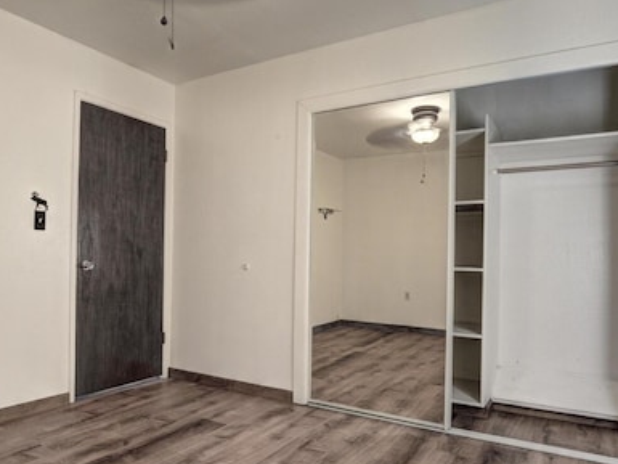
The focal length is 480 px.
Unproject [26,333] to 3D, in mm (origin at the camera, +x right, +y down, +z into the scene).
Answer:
(-1914, 683, 3011)

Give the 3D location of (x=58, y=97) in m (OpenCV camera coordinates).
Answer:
(-1.80, -0.96, 3.30)

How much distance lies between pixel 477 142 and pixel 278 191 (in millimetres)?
1495

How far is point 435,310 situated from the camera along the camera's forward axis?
13.8ft

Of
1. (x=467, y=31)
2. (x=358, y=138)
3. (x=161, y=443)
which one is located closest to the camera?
(x=161, y=443)

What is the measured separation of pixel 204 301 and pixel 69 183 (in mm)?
1451

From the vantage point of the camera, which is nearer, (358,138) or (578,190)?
(578,190)

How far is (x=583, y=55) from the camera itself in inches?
114

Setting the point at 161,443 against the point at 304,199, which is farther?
the point at 304,199

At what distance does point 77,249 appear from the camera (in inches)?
132

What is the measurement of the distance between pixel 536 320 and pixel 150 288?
9.97ft

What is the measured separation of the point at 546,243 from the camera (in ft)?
12.0

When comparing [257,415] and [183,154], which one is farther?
[183,154]

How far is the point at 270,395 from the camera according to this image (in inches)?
143

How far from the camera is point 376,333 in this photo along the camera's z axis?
4768 mm

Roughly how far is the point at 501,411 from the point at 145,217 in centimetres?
315

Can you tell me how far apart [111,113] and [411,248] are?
9.38 feet

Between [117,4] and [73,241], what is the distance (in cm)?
162

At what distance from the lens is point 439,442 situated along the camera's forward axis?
291 cm

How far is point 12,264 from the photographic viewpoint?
9.65 feet

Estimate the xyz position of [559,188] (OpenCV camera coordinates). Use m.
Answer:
(1.73, -0.29, 3.64)

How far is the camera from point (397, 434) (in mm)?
3008

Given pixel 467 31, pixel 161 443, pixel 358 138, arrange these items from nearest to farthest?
pixel 161 443 < pixel 467 31 < pixel 358 138
